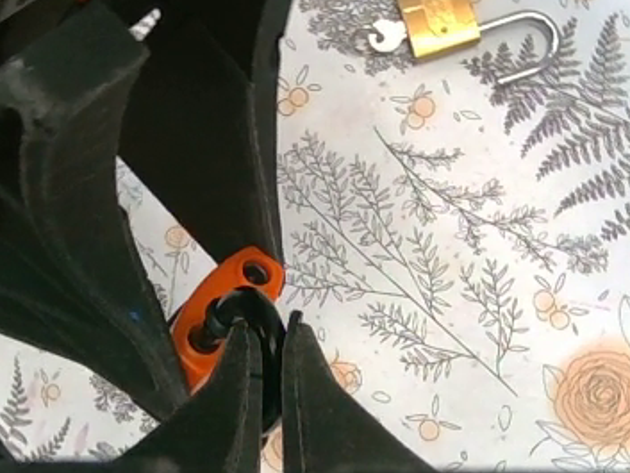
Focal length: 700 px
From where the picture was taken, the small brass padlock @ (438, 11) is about 328 mm away.
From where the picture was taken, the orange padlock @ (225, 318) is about 153 mm away.
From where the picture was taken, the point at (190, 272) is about 344 mm away.
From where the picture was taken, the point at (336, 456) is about 80 mm away.
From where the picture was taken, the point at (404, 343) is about 323 mm away.
